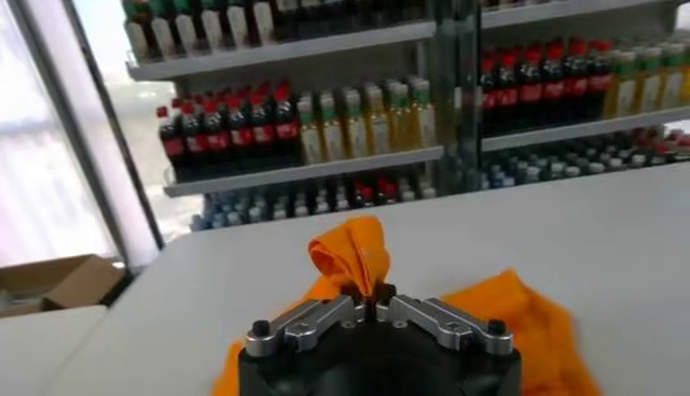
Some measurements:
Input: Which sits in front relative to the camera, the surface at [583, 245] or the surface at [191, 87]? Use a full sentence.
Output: From the camera's viewpoint, the closer of the surface at [583, 245] and the surface at [191, 87] is the surface at [583, 245].
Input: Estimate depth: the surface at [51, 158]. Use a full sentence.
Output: The distance between the lens and the surface at [51, 158] is 1.734 m.
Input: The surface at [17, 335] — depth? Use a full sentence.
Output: In camera coordinates, the surface at [17, 335] has a depth of 0.410 m.
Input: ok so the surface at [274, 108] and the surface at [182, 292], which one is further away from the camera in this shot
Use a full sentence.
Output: Of the surface at [274, 108] and the surface at [182, 292], the one sitting further away is the surface at [274, 108].
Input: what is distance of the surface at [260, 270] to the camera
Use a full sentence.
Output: From where the picture was taken, the surface at [260, 270] is about 0.482 m away.
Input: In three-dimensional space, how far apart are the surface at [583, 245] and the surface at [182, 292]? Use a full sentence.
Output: A straight line from the surface at [583, 245] to the surface at [182, 292] would be 0.510 m long.
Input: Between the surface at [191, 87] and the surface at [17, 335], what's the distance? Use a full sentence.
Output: The segment joining the surface at [191, 87] and the surface at [17, 335] has a length of 1.130 m.
